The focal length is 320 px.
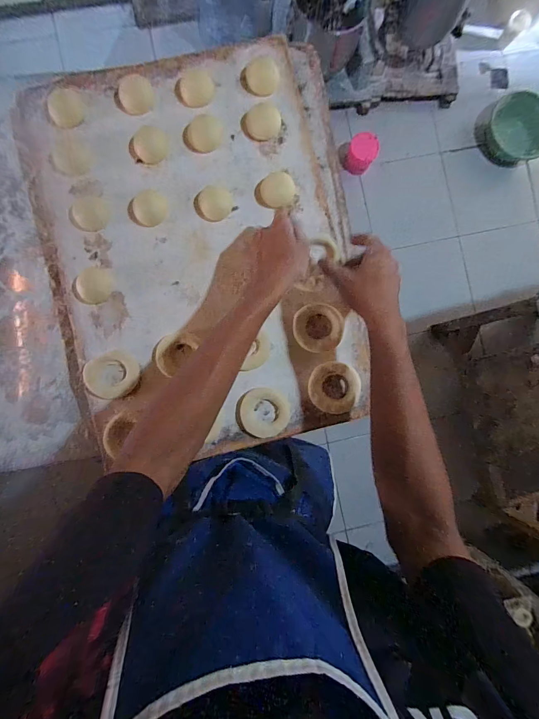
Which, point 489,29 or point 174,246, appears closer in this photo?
point 174,246

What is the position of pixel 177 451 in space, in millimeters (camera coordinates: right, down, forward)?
(-94, 94, 332)

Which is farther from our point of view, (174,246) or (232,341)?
(174,246)

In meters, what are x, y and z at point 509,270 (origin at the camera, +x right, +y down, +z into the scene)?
(1.144, -0.422, 1.548)

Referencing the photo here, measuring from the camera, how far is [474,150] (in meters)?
1.562

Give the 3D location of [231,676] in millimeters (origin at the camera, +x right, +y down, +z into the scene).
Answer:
(-20, 165, 169)

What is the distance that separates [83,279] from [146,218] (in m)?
0.129

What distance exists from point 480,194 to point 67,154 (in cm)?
178.4

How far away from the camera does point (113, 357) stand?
0.476 meters

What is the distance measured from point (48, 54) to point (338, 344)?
2.017 meters

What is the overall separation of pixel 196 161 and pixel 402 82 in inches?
60.93

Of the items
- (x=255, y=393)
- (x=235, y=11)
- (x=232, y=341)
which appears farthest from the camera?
(x=235, y=11)

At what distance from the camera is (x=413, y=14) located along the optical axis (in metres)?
1.221

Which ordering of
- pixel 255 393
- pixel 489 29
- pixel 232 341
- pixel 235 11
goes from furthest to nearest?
pixel 489 29, pixel 235 11, pixel 255 393, pixel 232 341

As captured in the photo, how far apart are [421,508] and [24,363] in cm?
59.9

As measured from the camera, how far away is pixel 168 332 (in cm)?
48.5

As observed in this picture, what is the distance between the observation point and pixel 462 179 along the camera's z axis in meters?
1.582

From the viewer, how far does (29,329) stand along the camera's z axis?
1.708 ft

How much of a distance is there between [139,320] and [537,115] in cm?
193.6

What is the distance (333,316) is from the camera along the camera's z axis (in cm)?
47.6

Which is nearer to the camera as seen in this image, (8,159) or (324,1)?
(8,159)

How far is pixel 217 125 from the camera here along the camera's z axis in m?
0.495

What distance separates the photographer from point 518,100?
1.412 metres
